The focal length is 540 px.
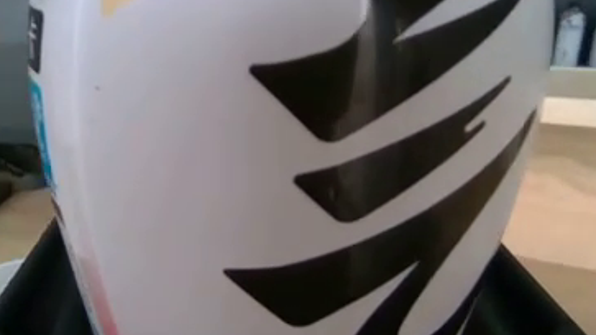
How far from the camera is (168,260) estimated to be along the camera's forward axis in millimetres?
62

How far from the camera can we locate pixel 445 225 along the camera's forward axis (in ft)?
0.223

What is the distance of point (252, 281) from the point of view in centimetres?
6.3

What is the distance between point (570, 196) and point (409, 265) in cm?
51.4

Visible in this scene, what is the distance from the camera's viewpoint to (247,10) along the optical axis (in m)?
0.052

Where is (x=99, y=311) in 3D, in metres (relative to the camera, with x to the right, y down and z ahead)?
(-0.027, 0.020, 0.070)

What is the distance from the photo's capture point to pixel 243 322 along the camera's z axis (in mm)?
65

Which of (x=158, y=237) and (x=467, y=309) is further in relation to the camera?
(x=467, y=309)

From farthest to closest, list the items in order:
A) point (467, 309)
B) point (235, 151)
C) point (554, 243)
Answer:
point (554, 243) → point (467, 309) → point (235, 151)

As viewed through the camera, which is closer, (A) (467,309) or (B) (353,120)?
(B) (353,120)

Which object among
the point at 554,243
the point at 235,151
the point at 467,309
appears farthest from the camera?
the point at 554,243

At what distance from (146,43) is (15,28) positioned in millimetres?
551

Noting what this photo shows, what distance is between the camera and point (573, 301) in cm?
48.4

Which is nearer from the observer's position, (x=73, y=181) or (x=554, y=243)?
(x=73, y=181)

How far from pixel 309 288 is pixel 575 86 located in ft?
1.437

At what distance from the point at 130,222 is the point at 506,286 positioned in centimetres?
6.7

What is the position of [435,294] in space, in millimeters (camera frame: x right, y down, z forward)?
(18, 17, 73)

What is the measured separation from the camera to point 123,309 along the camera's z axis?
0.067 m

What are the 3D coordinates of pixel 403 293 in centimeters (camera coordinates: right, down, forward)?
(1.3, 1.6, 6.9)

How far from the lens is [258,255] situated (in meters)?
0.061

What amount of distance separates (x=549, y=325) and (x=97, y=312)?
0.222 ft

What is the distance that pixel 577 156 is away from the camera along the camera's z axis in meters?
0.513

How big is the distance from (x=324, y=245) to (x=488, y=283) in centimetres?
4.7
